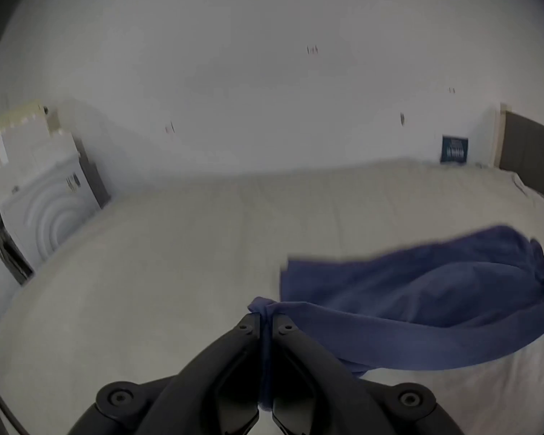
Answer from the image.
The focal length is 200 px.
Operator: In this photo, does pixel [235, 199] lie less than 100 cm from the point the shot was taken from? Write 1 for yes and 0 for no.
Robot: 1
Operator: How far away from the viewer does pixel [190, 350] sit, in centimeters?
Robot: About 22.1 cm.
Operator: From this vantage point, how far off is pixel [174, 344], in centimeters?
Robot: Approximately 22.9 cm.
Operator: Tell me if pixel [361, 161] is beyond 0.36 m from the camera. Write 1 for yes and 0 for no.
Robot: 1
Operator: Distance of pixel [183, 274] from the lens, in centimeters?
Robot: 35.0 cm or so.
